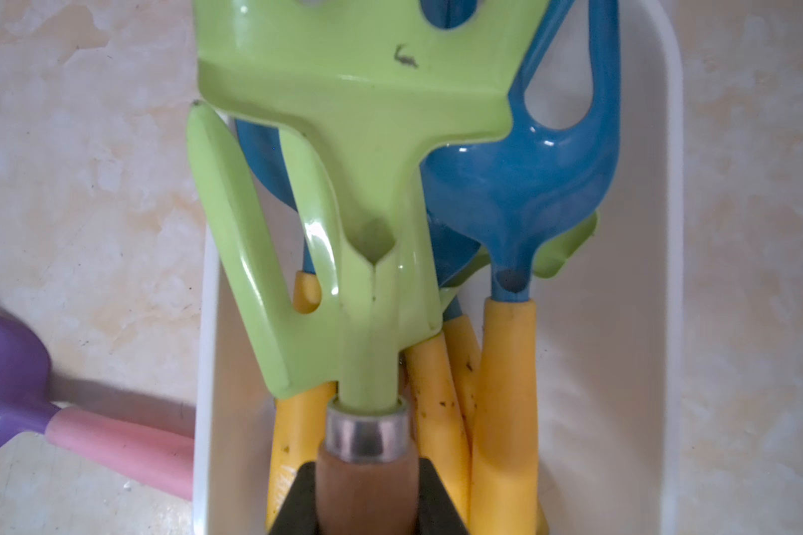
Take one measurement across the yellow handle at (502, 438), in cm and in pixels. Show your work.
Physical size ≈ 2.2 cm
Opposite edges: (474, 437), (537, 440)
Size in the image = √((537 - 474)² + (440 - 437)²) = 63 px
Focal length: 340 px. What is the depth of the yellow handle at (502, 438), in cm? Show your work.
Depth = focal length × physical size / size in the image = 340 × 2.2 / 63 = 11.9 cm
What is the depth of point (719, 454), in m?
0.18
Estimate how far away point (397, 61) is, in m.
0.07
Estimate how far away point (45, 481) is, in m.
0.18
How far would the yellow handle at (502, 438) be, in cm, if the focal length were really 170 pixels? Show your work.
Depth = focal length × physical size / size in the image = 170 × 2.2 / 63 = 5.9 cm
